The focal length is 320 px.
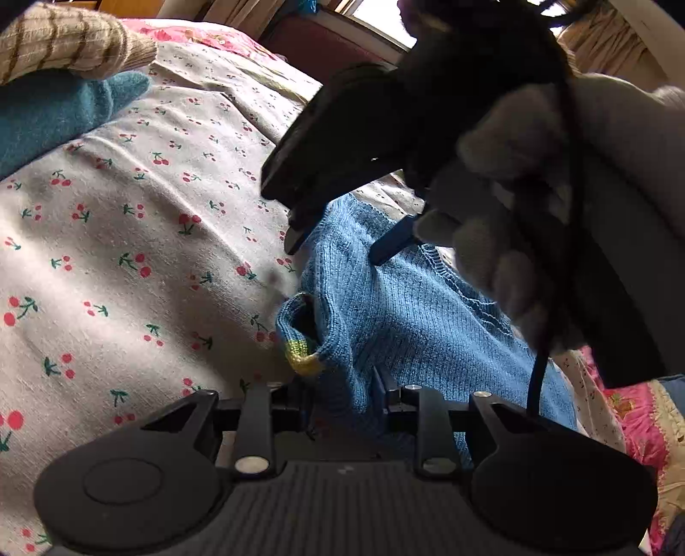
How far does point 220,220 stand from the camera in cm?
19.1

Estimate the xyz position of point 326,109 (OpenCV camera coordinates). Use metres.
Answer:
(-0.007, -0.072, 0.109)

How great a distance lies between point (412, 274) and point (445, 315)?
1.60 inches

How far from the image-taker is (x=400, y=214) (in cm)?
36.8

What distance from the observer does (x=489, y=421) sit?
3.02 inches

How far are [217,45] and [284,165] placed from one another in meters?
0.885

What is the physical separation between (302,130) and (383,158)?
41mm

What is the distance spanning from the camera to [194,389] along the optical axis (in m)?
0.126

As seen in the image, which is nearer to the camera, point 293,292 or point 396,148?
point 396,148

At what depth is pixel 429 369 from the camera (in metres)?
0.181

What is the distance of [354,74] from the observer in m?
0.100

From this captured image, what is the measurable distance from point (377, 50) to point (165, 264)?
7.309 ft

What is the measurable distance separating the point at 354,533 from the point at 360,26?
2.413m

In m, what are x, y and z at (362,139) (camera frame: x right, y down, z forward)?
(0.008, -0.067, 0.124)

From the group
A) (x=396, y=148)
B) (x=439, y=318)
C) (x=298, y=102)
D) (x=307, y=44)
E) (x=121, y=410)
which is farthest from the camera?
(x=307, y=44)

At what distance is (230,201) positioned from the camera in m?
0.211

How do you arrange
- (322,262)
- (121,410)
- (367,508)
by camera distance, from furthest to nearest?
1. (322,262)
2. (121,410)
3. (367,508)

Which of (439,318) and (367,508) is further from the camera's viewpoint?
(439,318)

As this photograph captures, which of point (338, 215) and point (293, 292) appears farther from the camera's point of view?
point (338, 215)

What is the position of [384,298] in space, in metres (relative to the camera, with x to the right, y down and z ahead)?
(0.025, 0.002, 0.204)

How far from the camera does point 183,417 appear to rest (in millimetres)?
81

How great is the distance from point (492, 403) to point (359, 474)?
0.052 m

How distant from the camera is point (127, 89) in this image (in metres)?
0.173
